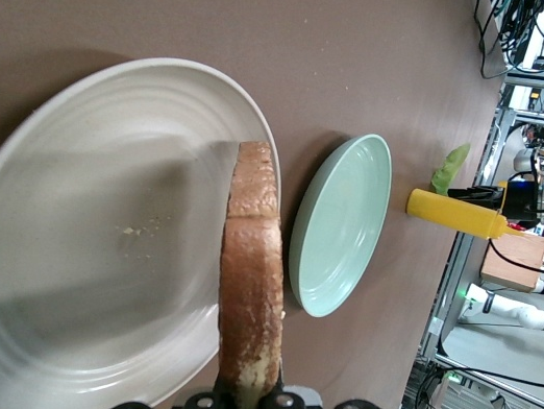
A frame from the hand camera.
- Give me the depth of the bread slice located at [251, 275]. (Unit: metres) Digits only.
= 0.115
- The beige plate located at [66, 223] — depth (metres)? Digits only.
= 0.189
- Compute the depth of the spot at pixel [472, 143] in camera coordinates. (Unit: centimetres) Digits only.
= 103.9
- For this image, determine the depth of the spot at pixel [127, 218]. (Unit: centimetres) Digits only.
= 21.7
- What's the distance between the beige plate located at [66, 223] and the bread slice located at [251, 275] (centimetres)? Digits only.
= 11.7
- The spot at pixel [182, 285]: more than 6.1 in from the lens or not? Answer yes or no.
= Yes.
